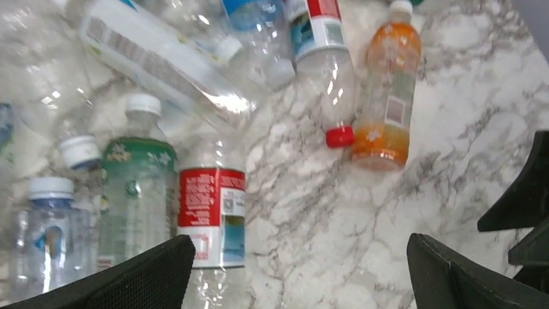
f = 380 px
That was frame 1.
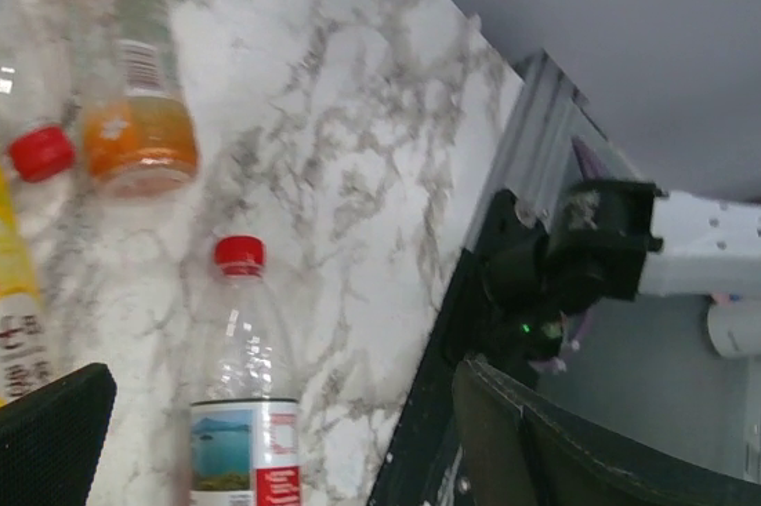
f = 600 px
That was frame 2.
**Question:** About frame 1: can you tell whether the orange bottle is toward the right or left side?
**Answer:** right

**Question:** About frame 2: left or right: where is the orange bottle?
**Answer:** left

